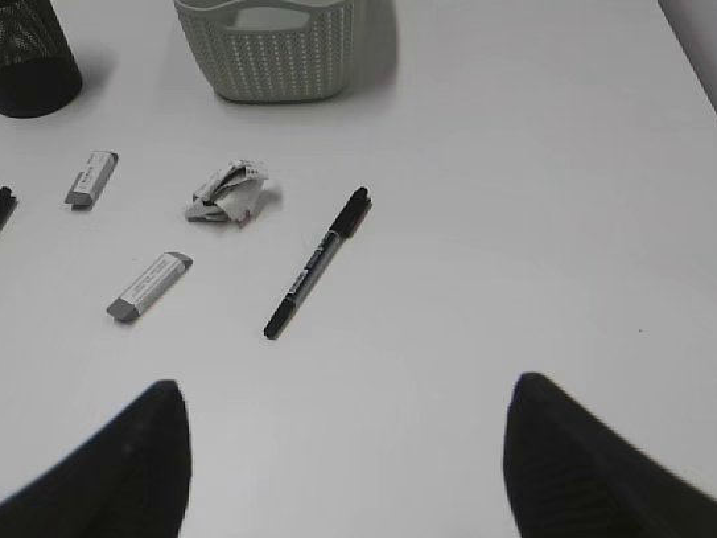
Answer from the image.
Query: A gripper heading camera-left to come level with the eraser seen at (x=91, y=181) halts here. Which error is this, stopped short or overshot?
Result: stopped short
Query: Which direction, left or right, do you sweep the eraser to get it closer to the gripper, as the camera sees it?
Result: right
